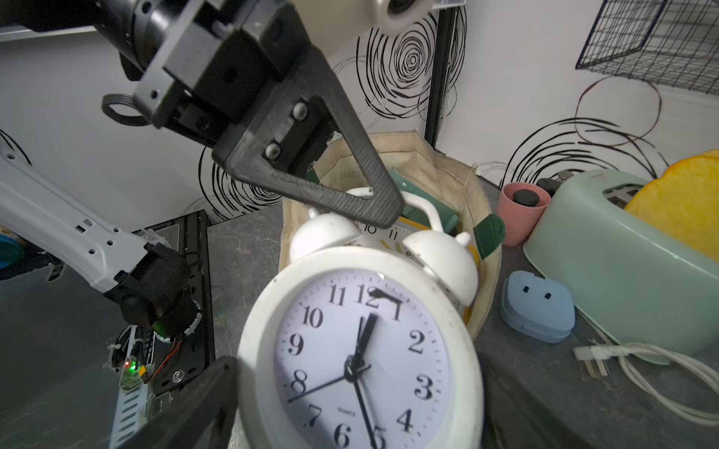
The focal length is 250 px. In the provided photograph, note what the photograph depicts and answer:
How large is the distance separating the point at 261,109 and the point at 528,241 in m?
0.518

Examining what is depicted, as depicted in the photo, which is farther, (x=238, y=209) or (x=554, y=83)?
(x=238, y=209)

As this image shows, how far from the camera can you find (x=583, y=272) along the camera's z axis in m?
0.373

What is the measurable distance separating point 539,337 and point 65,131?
0.881 m

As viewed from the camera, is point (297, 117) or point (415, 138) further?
point (415, 138)

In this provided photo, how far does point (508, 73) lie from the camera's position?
1.985 ft

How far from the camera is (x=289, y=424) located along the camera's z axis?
92 millimetres

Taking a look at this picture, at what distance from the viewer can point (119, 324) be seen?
0.442 meters

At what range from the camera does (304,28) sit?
0.345ft

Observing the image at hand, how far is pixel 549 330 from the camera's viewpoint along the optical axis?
14.15 inches

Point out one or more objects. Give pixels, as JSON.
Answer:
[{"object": "thin white carrying handle", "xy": [425, 207]}]

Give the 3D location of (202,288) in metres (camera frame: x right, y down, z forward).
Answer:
(-0.283, 0.115, 0.477)

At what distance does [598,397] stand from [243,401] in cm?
45.4

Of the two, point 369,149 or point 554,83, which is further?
point 554,83

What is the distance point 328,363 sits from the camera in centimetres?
9.1

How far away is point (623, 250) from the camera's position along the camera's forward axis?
0.324 m

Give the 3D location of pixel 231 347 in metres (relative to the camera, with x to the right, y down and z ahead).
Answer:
(-0.192, 0.184, 0.402)

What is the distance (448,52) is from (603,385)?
0.751 m
